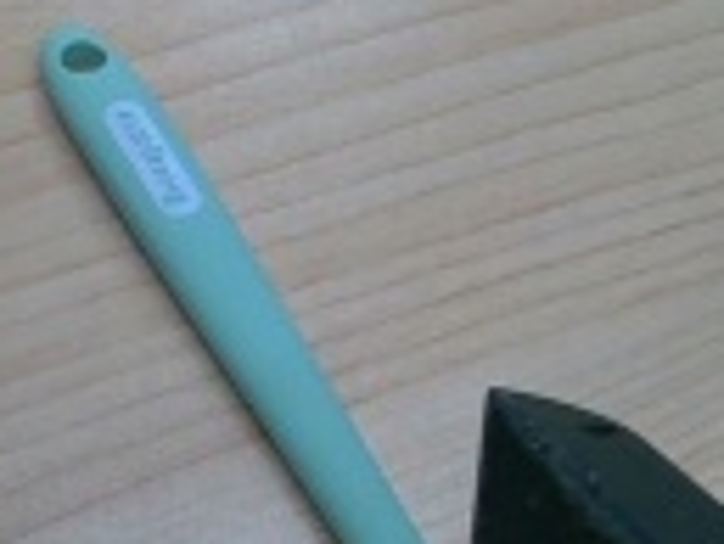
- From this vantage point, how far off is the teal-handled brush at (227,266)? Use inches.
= 7.1
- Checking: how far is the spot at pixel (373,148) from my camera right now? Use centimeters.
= 21.2
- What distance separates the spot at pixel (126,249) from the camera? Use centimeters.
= 18.8
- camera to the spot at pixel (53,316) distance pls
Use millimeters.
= 178
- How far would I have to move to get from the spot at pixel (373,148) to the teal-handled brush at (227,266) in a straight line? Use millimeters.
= 42
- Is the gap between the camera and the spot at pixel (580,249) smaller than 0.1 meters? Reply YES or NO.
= NO
